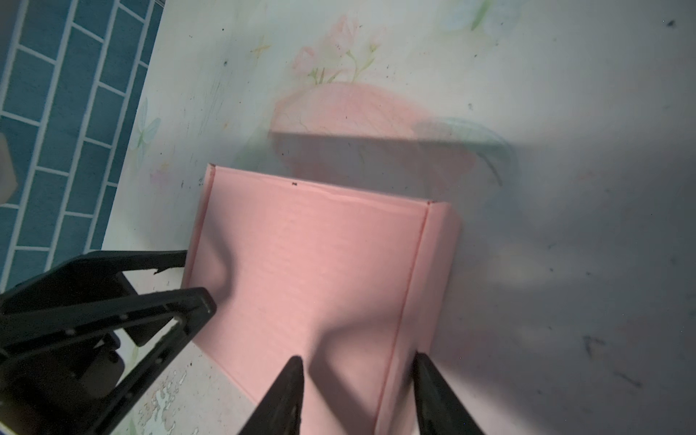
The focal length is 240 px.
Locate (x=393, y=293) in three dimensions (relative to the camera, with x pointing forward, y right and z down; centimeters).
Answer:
(8.6, 1.4, 2.2)

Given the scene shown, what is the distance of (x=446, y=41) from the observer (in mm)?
135

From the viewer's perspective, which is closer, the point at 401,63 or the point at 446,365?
the point at 446,365

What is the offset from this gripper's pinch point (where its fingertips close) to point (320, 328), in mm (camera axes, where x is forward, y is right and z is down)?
(6, -13, -12)

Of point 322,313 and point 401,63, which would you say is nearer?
point 322,313

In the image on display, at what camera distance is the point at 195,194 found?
26.7cm

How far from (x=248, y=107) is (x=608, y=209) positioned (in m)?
0.260

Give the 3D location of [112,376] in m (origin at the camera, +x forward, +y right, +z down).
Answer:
(0.147, -0.146, 0.084)

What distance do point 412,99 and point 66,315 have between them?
0.184 metres

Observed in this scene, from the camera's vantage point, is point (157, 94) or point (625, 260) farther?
point (157, 94)

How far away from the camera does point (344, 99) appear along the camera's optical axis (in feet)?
0.554

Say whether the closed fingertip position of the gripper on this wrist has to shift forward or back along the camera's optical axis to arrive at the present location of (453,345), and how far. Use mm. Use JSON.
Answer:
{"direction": "forward", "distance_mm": 18}

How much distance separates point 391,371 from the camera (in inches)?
3.29

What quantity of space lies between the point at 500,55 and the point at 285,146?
14.8 centimetres

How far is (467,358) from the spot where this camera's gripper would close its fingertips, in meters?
0.053

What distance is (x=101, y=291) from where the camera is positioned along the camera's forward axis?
0.157 meters

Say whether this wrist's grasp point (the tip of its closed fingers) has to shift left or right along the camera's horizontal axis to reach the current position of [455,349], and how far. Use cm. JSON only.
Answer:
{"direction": "right", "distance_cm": 4.7}

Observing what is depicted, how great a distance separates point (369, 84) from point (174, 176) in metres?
0.272

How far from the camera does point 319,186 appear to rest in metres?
0.110

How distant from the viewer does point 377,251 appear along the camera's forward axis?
9.1cm

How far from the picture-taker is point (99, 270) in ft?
0.505

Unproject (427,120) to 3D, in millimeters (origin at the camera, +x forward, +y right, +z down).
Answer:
(135, 41, -55)

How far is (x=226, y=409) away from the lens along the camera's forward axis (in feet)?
0.628

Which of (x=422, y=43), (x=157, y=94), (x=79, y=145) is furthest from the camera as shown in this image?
(x=79, y=145)

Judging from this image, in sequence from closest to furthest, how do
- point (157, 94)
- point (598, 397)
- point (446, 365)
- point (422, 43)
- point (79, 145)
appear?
point (598, 397) → point (446, 365) → point (422, 43) → point (157, 94) → point (79, 145)
